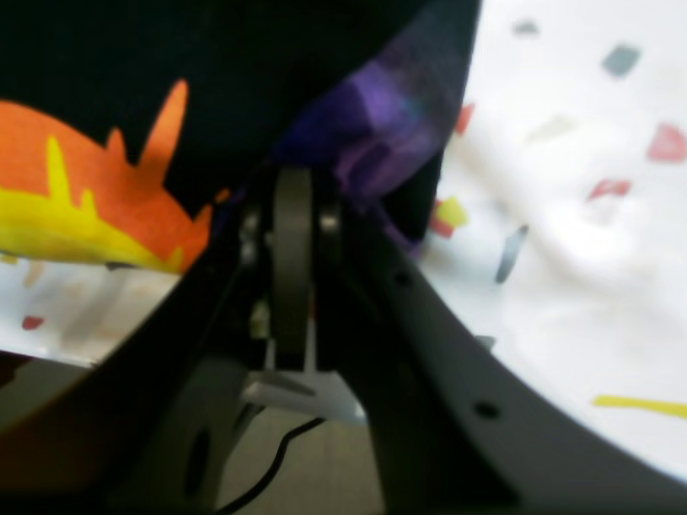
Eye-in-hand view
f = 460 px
estimated depth of the spot at pixel (67, 233): 13.9 centimetres
the spot at pixel (533, 149) distance from the spot at pixel (237, 253): 7.1 centimetres
the spot at pixel (603, 394) depth estimate: 12.1 centimetres
viewer distance to the spot at pixel (617, 185): 10.7 centimetres
camera distance the spot at pixel (346, 110) minus the spot at pixel (237, 253): 2.3 centimetres
